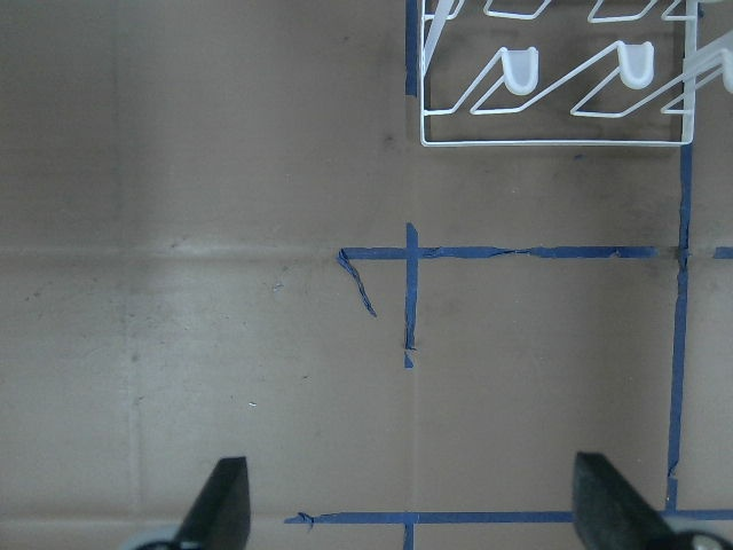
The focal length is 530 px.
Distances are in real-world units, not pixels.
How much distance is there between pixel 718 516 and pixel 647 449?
93 mm

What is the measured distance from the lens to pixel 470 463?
479mm

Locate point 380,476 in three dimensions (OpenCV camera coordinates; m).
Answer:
(0.011, 0.181, 0.480)

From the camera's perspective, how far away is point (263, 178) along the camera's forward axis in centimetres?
45.8

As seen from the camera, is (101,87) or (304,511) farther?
(304,511)

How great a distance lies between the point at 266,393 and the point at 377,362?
102 mm

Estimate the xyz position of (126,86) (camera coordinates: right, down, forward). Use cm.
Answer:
(-20.6, -16.0, 45.1)

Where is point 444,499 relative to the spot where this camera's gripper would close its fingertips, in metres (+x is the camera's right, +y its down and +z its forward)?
(0.057, 0.145, 0.322)

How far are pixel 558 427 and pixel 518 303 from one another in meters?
0.12

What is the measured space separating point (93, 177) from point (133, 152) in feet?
0.13

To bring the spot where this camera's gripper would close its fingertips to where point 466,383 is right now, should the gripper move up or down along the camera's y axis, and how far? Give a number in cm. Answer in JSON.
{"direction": "down", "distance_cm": 3.8}

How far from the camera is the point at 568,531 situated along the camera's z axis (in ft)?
1.59

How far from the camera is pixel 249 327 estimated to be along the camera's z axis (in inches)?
18.45

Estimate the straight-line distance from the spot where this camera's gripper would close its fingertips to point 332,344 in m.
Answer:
0.31

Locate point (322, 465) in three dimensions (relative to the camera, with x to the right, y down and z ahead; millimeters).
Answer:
(-42, 171, 479)

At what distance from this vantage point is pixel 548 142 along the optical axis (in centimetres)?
45.5

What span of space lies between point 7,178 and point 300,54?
10.79 inches

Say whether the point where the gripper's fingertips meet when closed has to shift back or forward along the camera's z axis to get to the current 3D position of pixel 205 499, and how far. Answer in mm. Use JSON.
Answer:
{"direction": "back", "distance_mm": 38}

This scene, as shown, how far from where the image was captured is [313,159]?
45.7cm

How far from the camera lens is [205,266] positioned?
0.46 m

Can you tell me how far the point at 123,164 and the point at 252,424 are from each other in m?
0.25

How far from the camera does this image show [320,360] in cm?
47.1

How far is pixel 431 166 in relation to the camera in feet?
1.50
